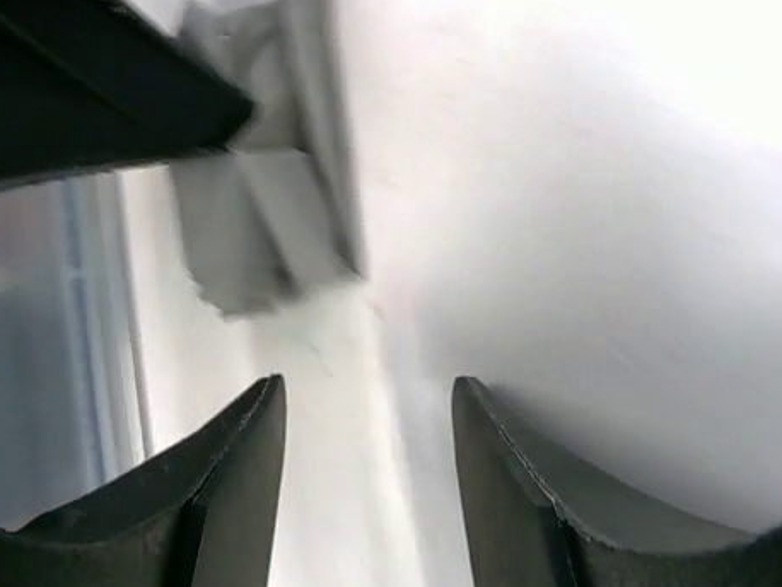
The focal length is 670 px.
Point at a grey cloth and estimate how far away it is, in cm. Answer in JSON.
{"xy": [270, 227], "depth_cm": 18.2}
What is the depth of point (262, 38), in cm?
19.8
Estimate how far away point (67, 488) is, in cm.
43.4
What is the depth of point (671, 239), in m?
0.11
